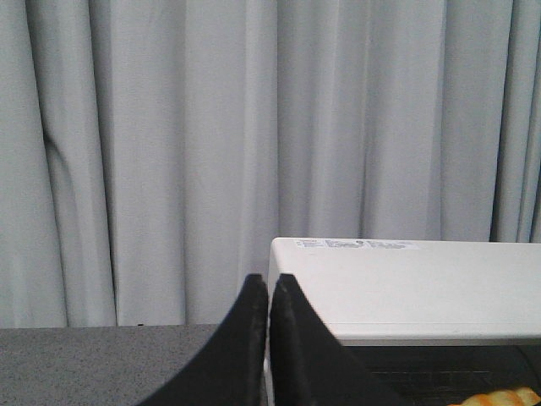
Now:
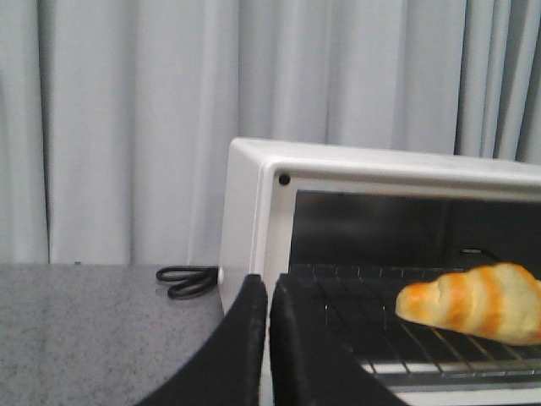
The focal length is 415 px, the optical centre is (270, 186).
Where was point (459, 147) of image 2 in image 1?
[499, 201]
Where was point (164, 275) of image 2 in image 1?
hidden
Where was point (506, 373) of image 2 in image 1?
out of view
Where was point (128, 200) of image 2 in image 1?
[181, 267]
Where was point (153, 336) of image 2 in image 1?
out of view
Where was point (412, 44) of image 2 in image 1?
[449, 105]
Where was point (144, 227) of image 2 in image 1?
[197, 288]
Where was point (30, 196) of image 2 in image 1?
[99, 271]
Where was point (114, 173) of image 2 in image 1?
[169, 247]
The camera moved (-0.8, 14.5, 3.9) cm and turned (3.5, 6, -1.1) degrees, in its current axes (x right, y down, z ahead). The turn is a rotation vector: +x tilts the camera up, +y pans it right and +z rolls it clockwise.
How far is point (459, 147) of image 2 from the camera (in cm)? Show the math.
Match in image 1: (499, 201)
Lens distortion: small
Corrected for the turn = (499, 201) rotated by (-3.5, -6, 1.1) degrees = (445, 229)
Shift in y = 229 - 147 = 82 px
Pixels from centre = 229 - 186 = 43 px
Depth = (focal length · move down - pixels from centre · move ahead) / shift = (415 · 14.5 - 43 · 3.9) / 82 = (6017.5 - 167.7) / 82 = 5849.8 / 82 = 71.3 cm
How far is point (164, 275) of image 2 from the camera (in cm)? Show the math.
Match in image 1: hidden, so can't triangulate
Depth by eye ≈ 55.7 cm
